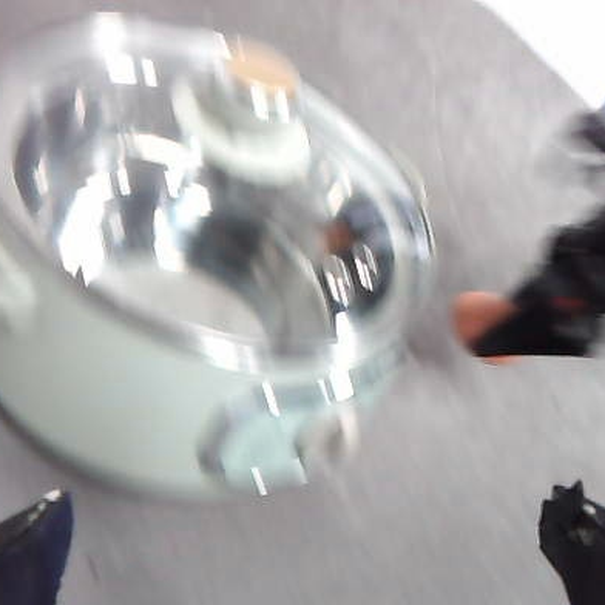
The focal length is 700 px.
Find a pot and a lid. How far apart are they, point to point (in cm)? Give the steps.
Pot: at (184, 278), depth ≈ 48.5 cm
Lid: at (273, 238), depth ≈ 46.6 cm
Gap across the image ≈ 6.7 cm
Depth gap = 48.5 - 46.6 = 1.9 cm
Distance = √(gap across the image² + depth gap²) = √(6.7² + 1.9²) = 7.0 cm
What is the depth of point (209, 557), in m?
0.384
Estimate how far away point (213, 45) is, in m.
0.421
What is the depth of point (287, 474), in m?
0.371
